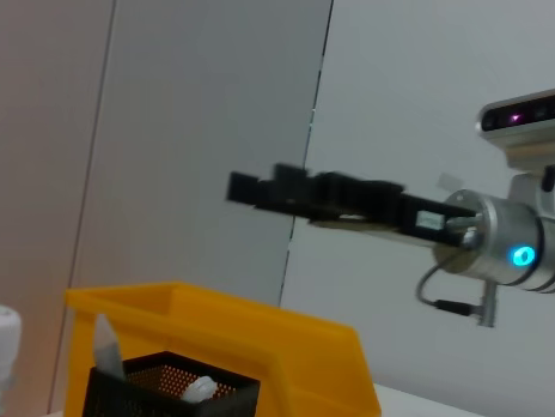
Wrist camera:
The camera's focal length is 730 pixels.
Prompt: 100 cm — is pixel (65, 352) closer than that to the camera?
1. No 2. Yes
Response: 2

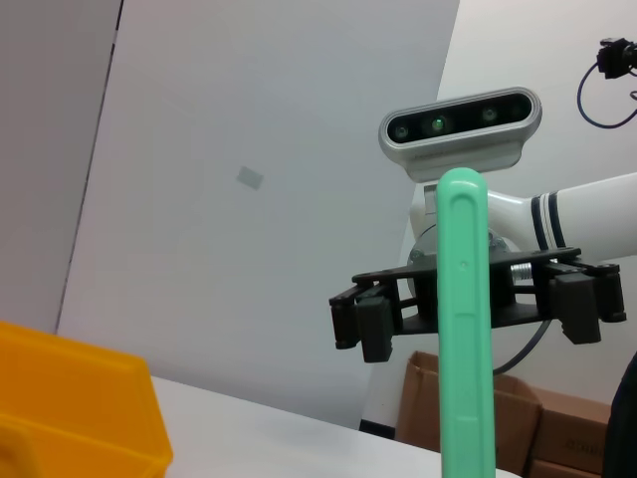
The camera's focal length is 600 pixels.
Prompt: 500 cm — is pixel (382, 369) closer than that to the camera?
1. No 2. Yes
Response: 2

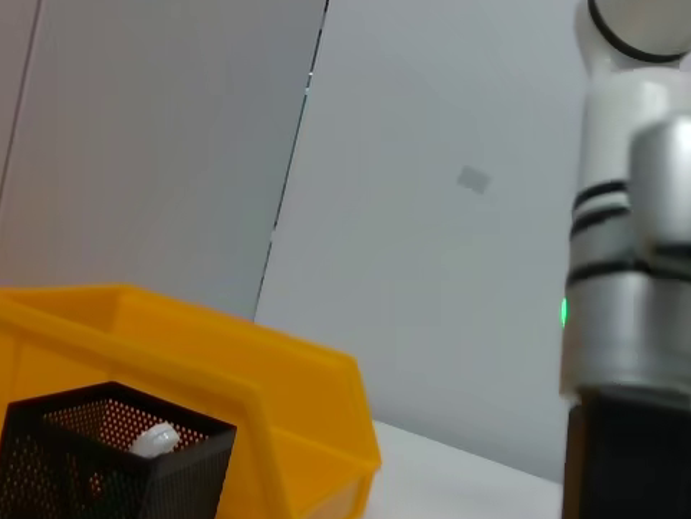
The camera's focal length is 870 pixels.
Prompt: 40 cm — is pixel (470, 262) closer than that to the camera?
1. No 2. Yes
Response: 1

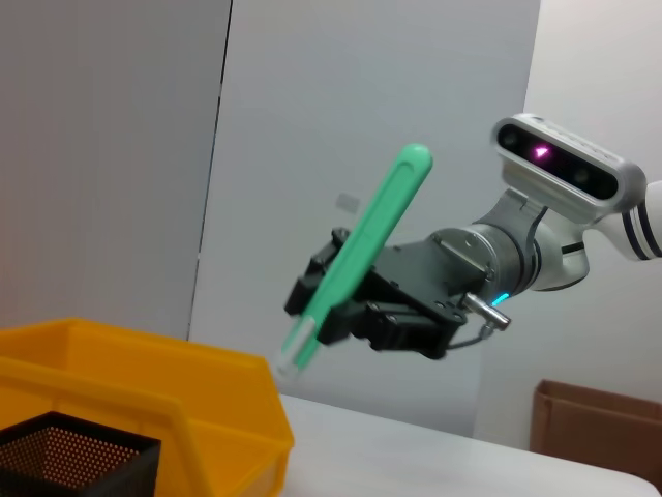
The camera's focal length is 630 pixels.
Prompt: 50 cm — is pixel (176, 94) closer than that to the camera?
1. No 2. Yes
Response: 1

